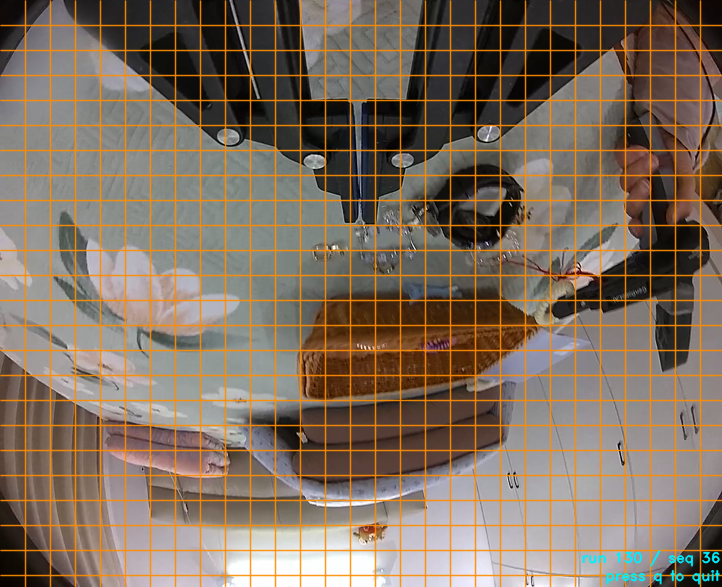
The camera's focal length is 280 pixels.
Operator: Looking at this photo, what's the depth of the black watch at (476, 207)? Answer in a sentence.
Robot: The distance between the lens and the black watch at (476, 207) is 21.6 centimeters.
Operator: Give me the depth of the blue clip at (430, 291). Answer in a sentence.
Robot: Relative to the camera, the blue clip at (430, 291) sits at a depth of 28.8 centimeters.
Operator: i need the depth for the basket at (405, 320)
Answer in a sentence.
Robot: The basket at (405, 320) lies at roughly 25.9 centimeters from the camera.
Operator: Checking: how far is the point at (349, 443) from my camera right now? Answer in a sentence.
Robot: The camera is separated from the point at (349, 443) by 67.4 centimeters.
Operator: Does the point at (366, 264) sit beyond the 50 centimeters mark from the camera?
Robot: Nope.
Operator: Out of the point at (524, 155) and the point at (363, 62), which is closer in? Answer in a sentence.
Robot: Of the two, the point at (524, 155) and the point at (363, 62), the one nearest the camera is the point at (363, 62).
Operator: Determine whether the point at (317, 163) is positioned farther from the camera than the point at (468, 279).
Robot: Nope.
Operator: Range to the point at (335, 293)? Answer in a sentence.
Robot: From the lens, the point at (335, 293) is about 27.9 centimeters away.
